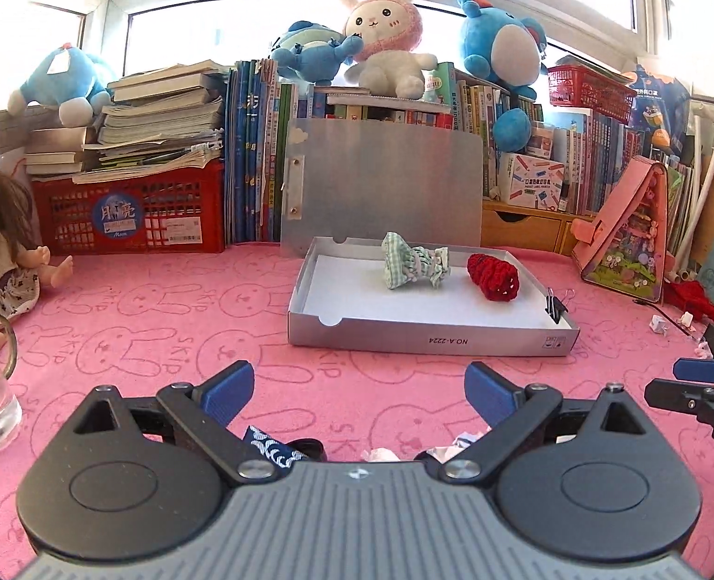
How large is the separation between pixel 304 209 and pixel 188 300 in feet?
0.742

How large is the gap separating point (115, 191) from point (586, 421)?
0.620 meters

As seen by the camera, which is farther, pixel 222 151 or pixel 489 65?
pixel 489 65

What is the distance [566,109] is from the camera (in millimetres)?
595

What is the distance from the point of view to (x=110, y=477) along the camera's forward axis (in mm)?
47

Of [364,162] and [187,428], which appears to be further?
[364,162]

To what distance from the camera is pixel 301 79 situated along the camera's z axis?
51.1 centimetres

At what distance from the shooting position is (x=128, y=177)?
370 millimetres

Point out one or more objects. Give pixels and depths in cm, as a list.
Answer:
- grey box [426,338]: 31.5 cm

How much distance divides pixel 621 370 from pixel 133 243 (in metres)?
0.724

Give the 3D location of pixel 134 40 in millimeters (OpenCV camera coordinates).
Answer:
(-523, -578, 528)

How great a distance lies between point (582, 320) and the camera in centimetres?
40.8

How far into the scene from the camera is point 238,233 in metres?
0.537

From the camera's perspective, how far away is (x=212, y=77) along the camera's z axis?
41.6 centimetres

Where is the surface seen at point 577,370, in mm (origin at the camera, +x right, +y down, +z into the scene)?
(233, 87, 310)

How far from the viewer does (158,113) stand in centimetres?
41.4

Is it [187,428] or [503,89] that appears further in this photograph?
[503,89]

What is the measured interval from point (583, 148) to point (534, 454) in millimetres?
722
